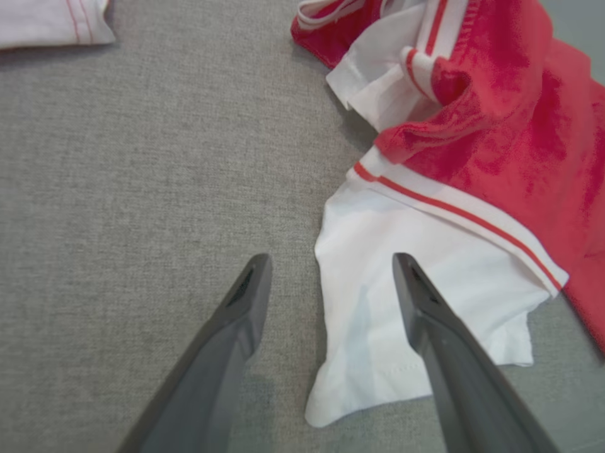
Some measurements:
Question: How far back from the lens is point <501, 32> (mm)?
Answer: 121

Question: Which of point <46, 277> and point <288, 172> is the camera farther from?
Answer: point <288, 172>

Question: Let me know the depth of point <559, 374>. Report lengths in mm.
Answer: 153

